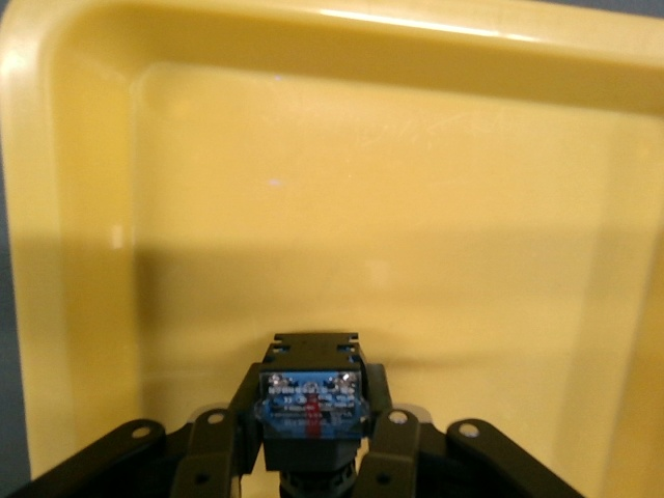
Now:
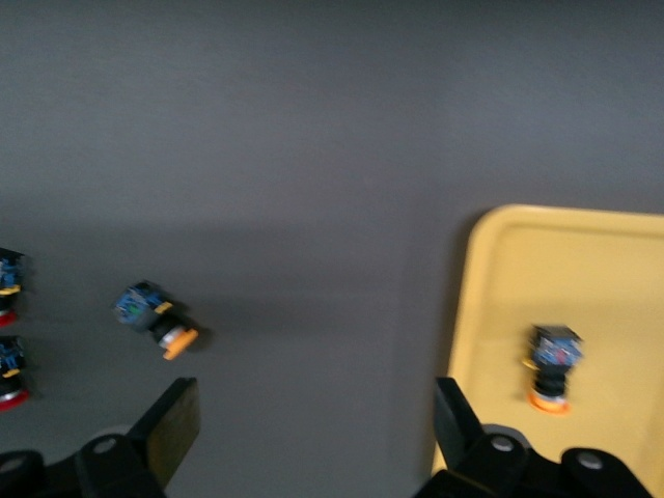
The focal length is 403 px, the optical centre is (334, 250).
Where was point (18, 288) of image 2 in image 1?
out of view
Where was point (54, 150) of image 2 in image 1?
out of view
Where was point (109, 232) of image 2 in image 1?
out of view
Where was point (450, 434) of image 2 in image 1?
on the gripper
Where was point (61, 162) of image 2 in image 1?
out of view
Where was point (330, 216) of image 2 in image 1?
out of view
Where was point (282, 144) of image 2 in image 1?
out of view
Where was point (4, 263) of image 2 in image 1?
out of view
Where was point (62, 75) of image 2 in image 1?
out of view
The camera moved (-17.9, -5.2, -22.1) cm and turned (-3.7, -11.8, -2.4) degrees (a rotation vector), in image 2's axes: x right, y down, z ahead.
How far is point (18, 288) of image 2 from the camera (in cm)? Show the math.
Match in image 1: out of view, so can't triangulate
Estimated depth ~ 42.5 cm
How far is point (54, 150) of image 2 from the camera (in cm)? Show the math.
Match in image 1: out of view, so can't triangulate
Estimated depth ~ 38.5 cm
